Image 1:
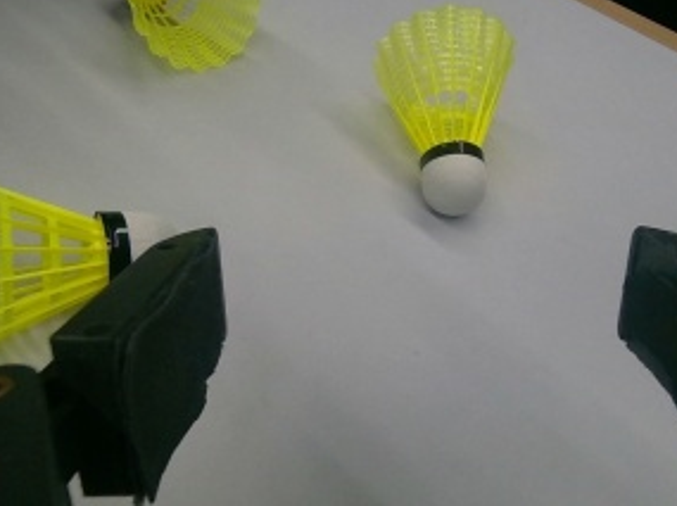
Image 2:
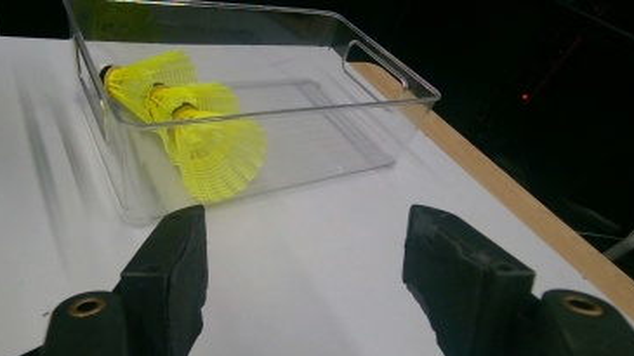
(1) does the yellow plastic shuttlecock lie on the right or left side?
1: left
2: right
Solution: 1
